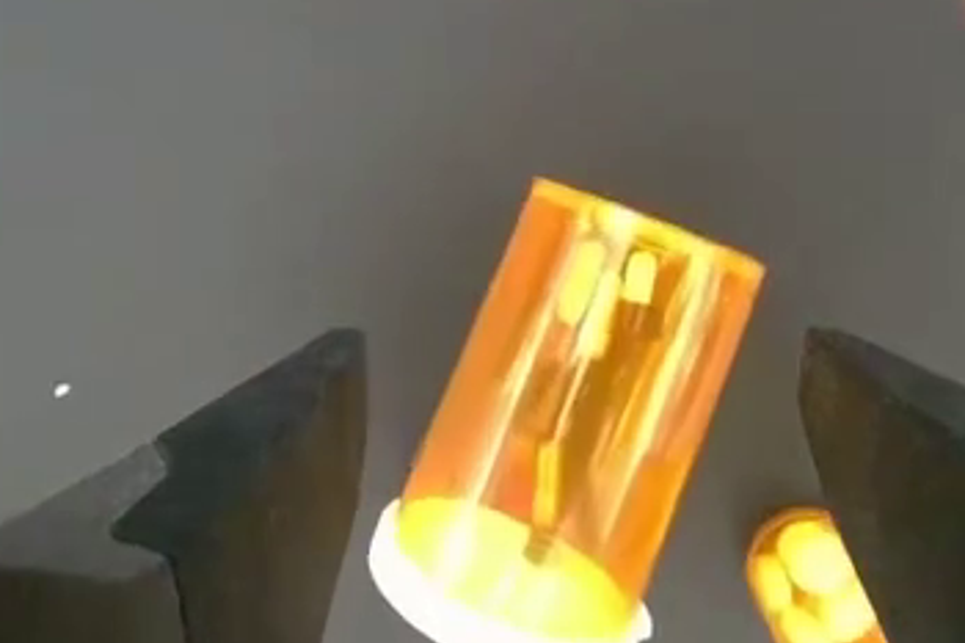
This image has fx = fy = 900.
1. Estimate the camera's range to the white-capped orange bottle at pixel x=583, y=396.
0.12 metres
